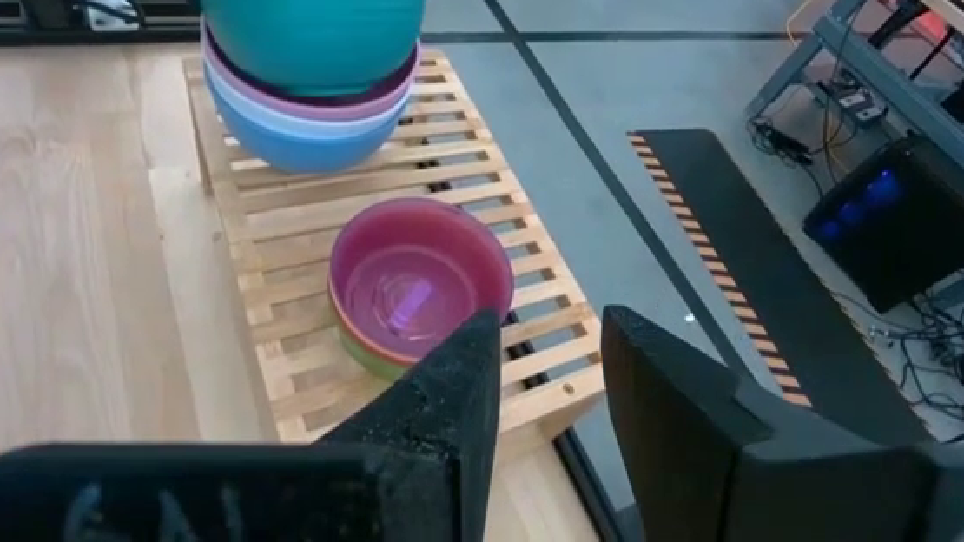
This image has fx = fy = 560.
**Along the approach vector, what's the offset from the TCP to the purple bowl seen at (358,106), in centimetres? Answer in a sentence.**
Moving straight along its axis, the tool tip reaches the level of the purple bowl seen at (358,106) after 28.7 centimetres.

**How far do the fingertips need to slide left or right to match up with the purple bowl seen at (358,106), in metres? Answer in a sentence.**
The lateral move that lines the hand up with the purple bowl seen at (358,106) is 0.102 metres left.

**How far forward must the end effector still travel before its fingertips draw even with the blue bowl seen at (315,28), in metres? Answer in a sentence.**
Measured along the approach axis, the fingertips are short of the blue bowl seen at (315,28) by 0.256 metres.

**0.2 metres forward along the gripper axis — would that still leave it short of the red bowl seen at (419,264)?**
yes

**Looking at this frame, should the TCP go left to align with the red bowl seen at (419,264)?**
yes

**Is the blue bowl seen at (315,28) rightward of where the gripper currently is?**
no

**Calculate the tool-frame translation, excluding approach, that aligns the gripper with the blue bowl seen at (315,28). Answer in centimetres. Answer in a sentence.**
Aligning the claw with the blue bowl seen at (315,28) in the tool frame takes 11.6 centimetres left and 5.3 centimetres up.

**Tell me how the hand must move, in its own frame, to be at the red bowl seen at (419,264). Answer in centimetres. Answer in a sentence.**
The TCP reaches the red bowl seen at (419,264) after a tool-frame translation of 6.4 centimetres left, 10.8 centimetres down and 27.5 centimetres forward.

